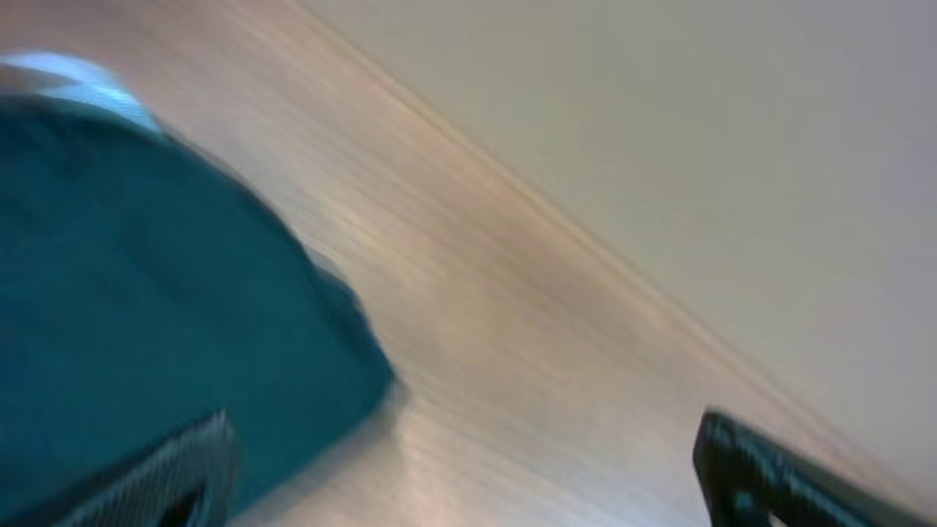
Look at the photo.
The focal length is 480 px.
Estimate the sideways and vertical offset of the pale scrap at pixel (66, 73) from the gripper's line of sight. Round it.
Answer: Left: 29 centimetres / up: 5 centimetres
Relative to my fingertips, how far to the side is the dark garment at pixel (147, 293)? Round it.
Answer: Left: 21 centimetres
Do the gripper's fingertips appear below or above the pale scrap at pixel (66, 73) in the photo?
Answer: Below
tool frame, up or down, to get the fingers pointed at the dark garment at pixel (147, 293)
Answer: Down
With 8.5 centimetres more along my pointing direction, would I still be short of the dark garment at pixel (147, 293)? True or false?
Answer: True
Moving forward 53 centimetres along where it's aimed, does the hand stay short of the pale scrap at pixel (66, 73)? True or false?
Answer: False
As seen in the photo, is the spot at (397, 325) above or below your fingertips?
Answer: Above
